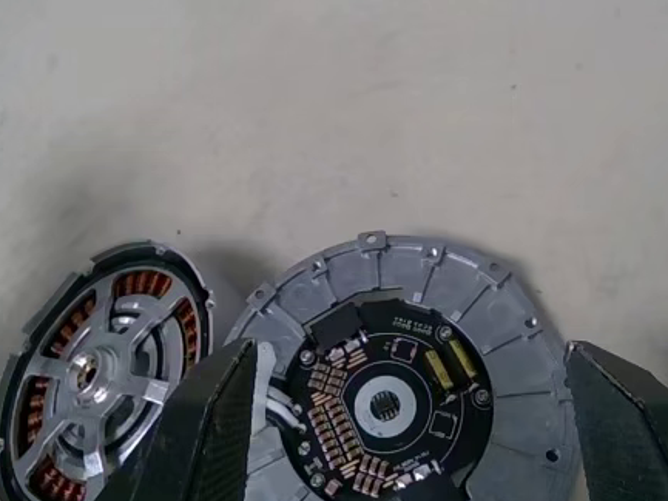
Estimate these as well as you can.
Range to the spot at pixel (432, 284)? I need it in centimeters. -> Approximately 15.5 centimeters
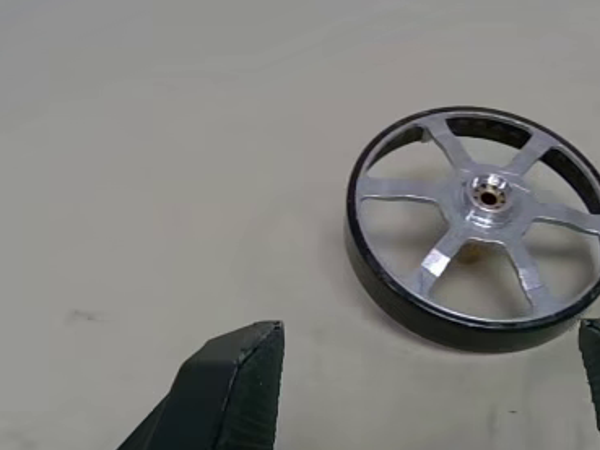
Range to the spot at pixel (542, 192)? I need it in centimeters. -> Approximately 19.1 centimeters
